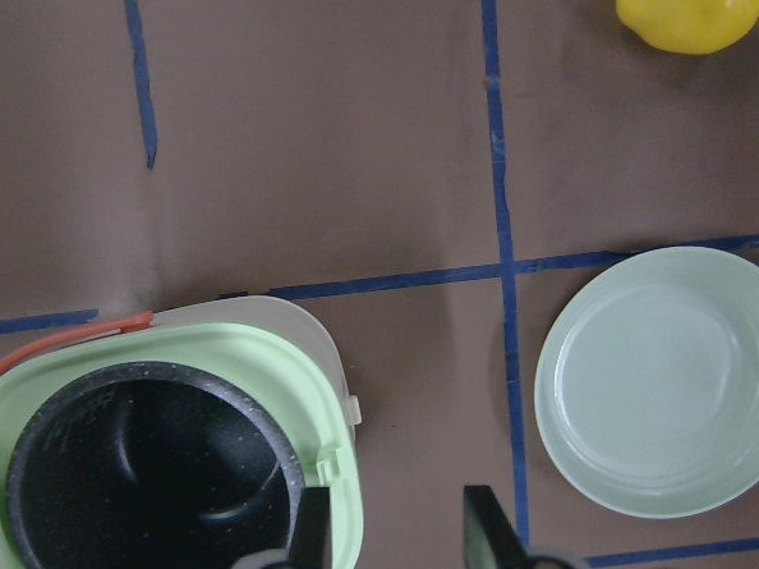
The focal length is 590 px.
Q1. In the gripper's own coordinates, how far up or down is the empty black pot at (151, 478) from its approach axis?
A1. down: 7.7 centimeters

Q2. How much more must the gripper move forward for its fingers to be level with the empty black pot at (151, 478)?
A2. 21.5 centimeters

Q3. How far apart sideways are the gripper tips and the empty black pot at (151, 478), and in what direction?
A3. left: 14.2 centimeters

